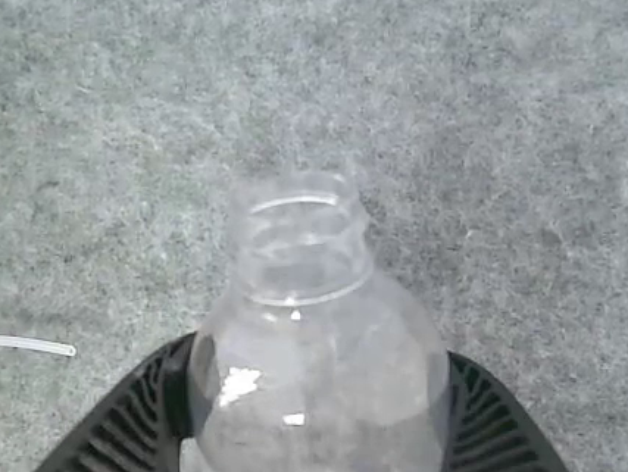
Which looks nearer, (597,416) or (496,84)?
(597,416)

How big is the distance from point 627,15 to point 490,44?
1.89 inches

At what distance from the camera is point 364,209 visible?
0.21 metres

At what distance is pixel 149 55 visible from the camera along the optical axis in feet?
0.77

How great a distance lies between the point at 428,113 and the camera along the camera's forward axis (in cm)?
22.3

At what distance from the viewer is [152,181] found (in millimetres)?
223

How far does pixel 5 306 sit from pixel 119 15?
4.28 inches

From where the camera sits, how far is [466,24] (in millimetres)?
231

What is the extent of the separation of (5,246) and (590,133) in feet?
0.64

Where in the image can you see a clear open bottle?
(312, 418)

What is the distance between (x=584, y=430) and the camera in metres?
0.20

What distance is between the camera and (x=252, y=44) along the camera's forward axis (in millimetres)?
234

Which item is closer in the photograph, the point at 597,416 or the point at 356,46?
the point at 597,416

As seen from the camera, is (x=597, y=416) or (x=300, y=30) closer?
(x=597, y=416)

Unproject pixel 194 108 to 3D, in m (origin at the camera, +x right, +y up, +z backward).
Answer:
(-0.041, 0.044, -0.229)

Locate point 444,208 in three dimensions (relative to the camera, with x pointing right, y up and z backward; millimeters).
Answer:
(43, 9, -215)

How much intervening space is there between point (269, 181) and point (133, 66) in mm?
65

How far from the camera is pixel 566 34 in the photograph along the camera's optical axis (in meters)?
0.23
